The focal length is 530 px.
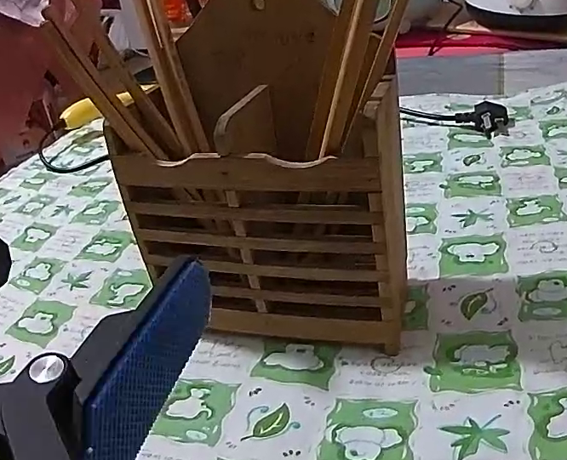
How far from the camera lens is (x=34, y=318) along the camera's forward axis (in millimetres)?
349

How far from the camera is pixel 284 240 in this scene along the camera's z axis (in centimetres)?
25.6

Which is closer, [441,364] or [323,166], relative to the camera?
[323,166]

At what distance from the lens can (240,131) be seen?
0.819 feet

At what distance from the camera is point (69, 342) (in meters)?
0.32

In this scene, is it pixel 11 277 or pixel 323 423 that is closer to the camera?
pixel 323 423

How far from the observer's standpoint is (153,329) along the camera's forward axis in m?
0.10

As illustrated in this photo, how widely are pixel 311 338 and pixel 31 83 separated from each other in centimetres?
179.8

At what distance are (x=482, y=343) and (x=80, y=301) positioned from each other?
26.8 cm

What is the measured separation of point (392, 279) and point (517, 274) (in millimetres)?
98

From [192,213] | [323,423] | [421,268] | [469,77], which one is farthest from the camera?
[469,77]

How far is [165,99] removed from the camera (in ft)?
0.94

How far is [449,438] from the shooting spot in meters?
0.22

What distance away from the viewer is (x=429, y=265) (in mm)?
329

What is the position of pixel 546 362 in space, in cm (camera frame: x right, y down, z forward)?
(12.7, 7.3, 23.7)

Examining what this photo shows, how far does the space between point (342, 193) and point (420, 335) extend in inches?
4.00

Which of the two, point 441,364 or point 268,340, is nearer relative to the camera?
point 441,364

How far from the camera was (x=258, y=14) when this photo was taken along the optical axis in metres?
0.26

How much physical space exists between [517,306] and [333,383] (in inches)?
4.44

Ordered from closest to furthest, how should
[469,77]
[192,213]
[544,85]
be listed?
[192,213] < [544,85] < [469,77]

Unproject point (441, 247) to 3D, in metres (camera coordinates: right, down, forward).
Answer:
(0.104, 0.013, 0.341)

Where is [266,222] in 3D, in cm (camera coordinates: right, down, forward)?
(-0.8, -0.4, 25.8)

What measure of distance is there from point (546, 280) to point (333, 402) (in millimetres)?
147
